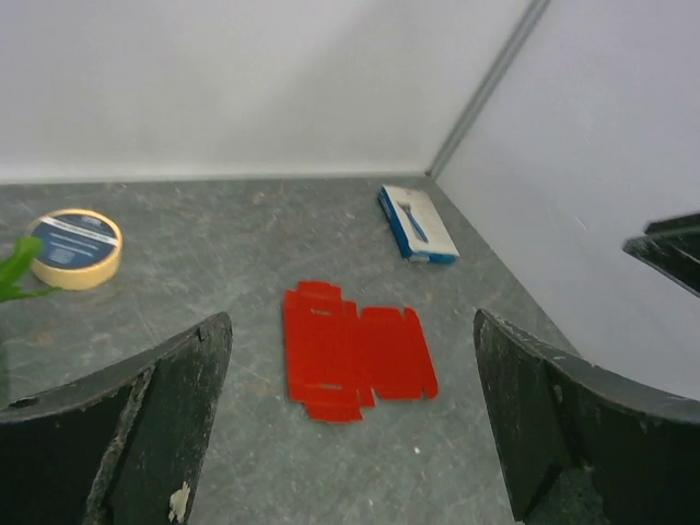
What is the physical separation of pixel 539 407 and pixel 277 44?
70.5 cm

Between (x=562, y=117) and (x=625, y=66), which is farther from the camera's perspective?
(x=562, y=117)

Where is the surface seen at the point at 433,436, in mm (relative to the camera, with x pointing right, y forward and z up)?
(106, 592, -240)

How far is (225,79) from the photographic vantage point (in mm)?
669

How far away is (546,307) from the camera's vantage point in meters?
0.907

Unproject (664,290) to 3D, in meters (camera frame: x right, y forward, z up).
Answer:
(0.547, 0.754, -0.048)

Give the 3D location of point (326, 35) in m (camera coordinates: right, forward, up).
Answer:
(-0.050, 0.699, 0.374)

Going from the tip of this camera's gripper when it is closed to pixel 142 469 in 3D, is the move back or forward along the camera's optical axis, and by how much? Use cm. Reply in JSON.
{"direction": "back", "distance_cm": 6.3}

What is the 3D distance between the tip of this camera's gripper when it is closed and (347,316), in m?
0.527

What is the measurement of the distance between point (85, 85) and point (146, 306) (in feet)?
1.026

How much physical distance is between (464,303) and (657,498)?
0.764 metres

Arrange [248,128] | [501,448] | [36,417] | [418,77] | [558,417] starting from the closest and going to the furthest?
1. [36,417]
2. [558,417]
3. [501,448]
4. [248,128]
5. [418,77]

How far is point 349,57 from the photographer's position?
75.4 centimetres

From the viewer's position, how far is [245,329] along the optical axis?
0.588m

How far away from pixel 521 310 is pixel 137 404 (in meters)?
0.870

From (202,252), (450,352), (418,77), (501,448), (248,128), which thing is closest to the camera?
(501,448)

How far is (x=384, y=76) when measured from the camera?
0.823 m

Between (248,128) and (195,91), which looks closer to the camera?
(195,91)

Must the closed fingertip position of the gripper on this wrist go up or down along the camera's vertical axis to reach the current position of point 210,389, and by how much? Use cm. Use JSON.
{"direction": "down", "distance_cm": 1.8}

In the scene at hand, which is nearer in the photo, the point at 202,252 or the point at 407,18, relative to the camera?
the point at 202,252

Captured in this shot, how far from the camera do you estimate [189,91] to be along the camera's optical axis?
0.655 meters

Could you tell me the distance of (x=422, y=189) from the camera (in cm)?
104.8

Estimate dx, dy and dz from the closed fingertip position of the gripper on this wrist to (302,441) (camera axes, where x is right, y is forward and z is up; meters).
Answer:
(-0.064, 0.368, -0.196)

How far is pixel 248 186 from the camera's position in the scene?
0.787 metres

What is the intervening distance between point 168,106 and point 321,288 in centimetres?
36.6

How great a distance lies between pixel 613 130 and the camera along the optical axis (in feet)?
2.567

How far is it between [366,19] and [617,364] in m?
0.791
